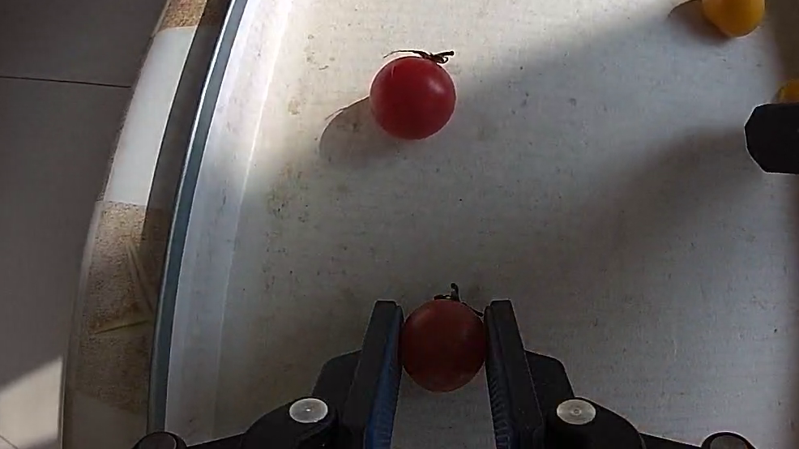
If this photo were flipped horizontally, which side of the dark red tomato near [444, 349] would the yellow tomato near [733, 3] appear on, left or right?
left
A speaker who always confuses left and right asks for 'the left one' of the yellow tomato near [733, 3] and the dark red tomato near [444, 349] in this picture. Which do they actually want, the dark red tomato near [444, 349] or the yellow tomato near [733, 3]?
the yellow tomato
